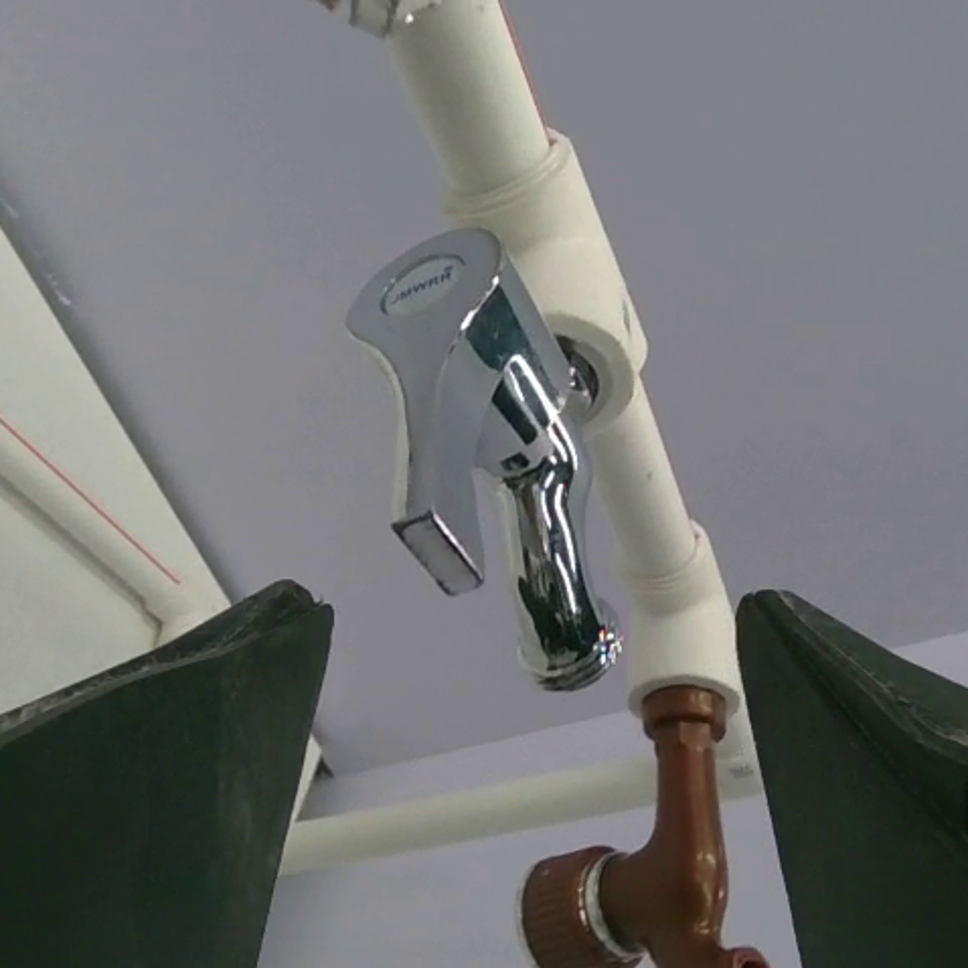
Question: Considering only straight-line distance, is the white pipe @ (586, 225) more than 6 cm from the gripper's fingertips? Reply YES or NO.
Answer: YES

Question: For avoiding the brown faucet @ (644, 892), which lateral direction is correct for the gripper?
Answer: left

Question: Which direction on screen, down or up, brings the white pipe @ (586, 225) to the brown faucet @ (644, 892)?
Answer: down

